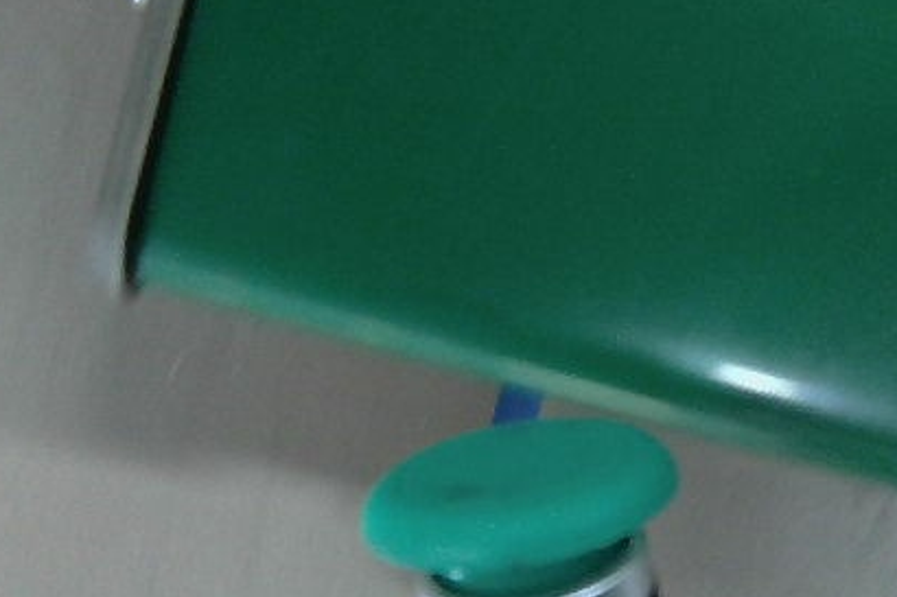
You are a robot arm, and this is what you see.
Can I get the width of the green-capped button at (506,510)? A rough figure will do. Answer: 38 mm
